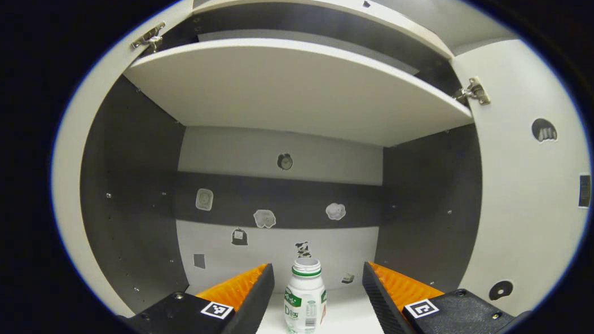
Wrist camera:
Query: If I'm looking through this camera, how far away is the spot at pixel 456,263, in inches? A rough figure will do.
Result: About 6 in
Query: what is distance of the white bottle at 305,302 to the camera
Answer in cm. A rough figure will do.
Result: About 17 cm
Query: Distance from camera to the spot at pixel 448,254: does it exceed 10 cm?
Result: Yes
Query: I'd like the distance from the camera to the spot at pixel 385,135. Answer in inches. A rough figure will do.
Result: About 13 in
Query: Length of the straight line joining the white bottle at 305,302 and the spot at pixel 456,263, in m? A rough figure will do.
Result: About 0.25 m
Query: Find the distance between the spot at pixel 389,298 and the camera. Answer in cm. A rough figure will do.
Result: About 7 cm
